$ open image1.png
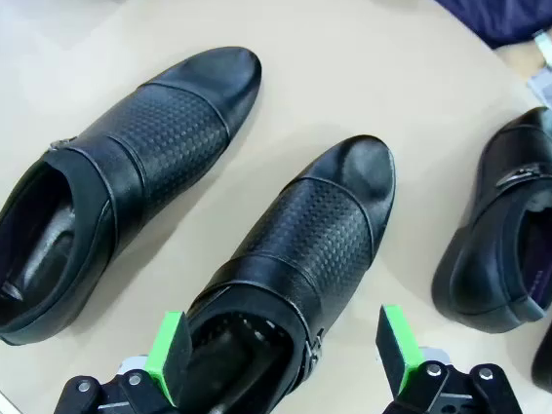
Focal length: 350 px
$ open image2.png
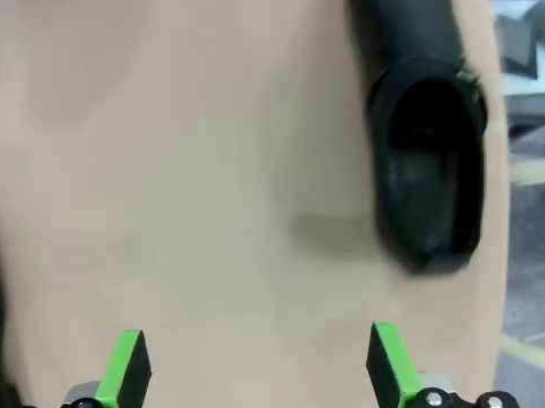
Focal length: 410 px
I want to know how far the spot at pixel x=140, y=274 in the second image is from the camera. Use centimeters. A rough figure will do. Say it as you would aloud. Thirty-five centimetres.
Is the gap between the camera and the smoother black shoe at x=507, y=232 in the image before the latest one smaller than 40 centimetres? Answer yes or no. Yes.
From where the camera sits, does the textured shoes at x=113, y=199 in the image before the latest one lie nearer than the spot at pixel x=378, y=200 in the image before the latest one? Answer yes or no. Yes.
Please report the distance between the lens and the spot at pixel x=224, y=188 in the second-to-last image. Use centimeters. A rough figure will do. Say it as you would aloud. Twenty-seven centimetres.
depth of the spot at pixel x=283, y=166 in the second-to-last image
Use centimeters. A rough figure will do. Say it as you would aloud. Twenty-eight centimetres.
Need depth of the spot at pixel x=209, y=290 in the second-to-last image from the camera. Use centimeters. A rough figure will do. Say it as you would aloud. Eighteen centimetres.
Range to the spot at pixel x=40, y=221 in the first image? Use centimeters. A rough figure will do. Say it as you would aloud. Eighteen centimetres.
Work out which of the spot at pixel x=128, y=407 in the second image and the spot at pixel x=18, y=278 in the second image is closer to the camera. The spot at pixel x=128, y=407 in the second image.
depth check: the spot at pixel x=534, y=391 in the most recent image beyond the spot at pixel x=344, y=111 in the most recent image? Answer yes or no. Yes.
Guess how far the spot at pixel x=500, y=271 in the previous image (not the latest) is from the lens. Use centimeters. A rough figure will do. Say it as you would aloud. Twenty-one centimetres.
